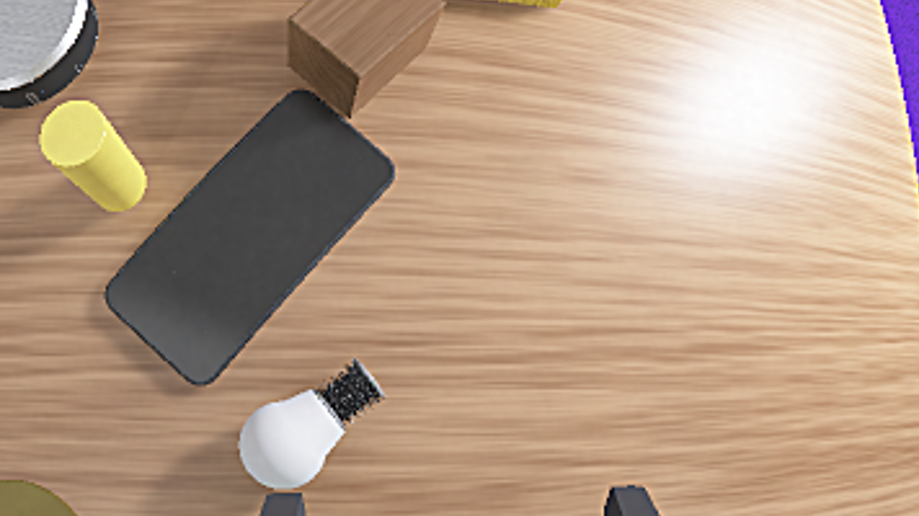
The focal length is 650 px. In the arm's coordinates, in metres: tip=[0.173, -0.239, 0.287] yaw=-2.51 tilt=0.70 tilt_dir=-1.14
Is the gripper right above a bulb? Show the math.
Bulb: pixel (305, 429)
Going straight down, the gripper lands at: (363, 425)
Error right in the picture ≈ -0.030 m
Error up in the picture ≈ 0.001 m
Picture right, in the arm's axes = (cos(yaw), sin(yaw)) = (cos(-2.51), sin(-2.51)) = (-0.807, -0.590)
Picture up, in the arm's axes = (-sin(yaw), cos(yaw)) = (0.590, -0.807)
Move = error right · picture right + error up · picture up = -0.030 · (-0.807, -0.590) + 0.001 · (0.590, -0.807) = (0.025, 0.017) m
Target = tip + move = (0.173, -0.239) + (0.025, 0.017) = (0.198, -0.222) m
Length of the move = √(0.025² + 0.017²) = 0.030 m
Lined up (within 0.02 m)? 0.030 ≥ 0.02, so no
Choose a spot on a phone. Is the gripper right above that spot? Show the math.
Phone: pixel (249, 236)
Going straight down, the gripper lands at: (363, 425)
Error right in the picture ≈ -0.058 m
Error up in the picture ≈ 0.095 m
Picture right, in the arm's axes = (cos(yaw), sin(yaw)) = (cos(-2.51), sin(-2.51)) = (-0.807, -0.590)
Picture up, in the arm's axes = (-sin(yaw), cos(yaw)) = (0.590, -0.807)
Move = error right · picture right + error up · picture up = -0.058 · (-0.807, -0.590) + 0.095 · (0.590, -0.807) = (0.103, -0.042) m
Target = tip + move = (0.173, -0.239) + (0.103, -0.042) = (0.276, -0.281) m
Length of the move = √(0.103² + (-0.042)²) = 0.111 m
Lined up (within 0.02 m)? 0.111 ≥ 0.02, so no
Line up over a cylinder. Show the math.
Cylinder: pixel (91, 156)
Going straight down, the gripper lands at: (363, 425)
Error right in the picture ≈ -0.121 m
Error up in the picture ≈ 0.114 m
Picture right, in the arm's axes = (cos(yaw), sin(yaw)) = (cos(-2.51), sin(-2.51)) = (-0.807, -0.590)
Picture up, in the arm's axes = (-sin(yaw), cos(yaw)) = (0.590, -0.807)
Move = error right · picture right + error up · picture up = -0.121 · (-0.807, -0.590) + 0.114 · (0.590, -0.807) = (0.165, -0.021) m
Target = tip + move = (0.173, -0.239) + (0.165, -0.021) = (0.338, -0.260) m
Length of the move = √(0.165² + (-0.021)²) = 0.166 m
Lined up before moving (within 0.02 m)? 0.166 ≥ 0.02, so no
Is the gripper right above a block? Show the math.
Block: pixel (362, 32)
Going straight down, the gripper lands at: (363, 425)
Error right in the picture ≈ -0.007 m
Error up in the picture ≈ 0.187 m
Picture right, in the arm's axes = (cos(yaw), sin(yaw)) = (cos(-2.51), sin(-2.51)) = (-0.807, -0.590)
Picture up, in the arm's axes = (-sin(yaw), cos(yaw)) = (0.590, -0.807)
Move = error right · picture right + error up · picture up = -0.007 · (-0.807, -0.590) + 0.187 · (0.590, -0.807) = (0.116, -0.147) m
Target = tip + move = (0.173, -0.239) + (0.116, -0.147) = (0.289, -0.386) m
Length of the move = √(0.116² + (-0.147)²) = 0.187 m
Lined up (within 0.02 m)? 0.187 ≥ 0.02, so no
